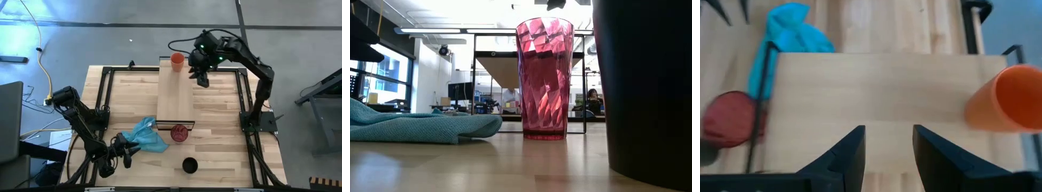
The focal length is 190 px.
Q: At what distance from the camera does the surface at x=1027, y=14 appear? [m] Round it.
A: 1.61m
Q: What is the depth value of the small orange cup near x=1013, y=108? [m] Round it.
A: 0.28m
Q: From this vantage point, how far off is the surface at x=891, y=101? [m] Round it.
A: 0.32m
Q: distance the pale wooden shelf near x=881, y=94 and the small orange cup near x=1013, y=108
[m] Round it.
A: 0.20m
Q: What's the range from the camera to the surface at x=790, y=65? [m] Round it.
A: 0.34m
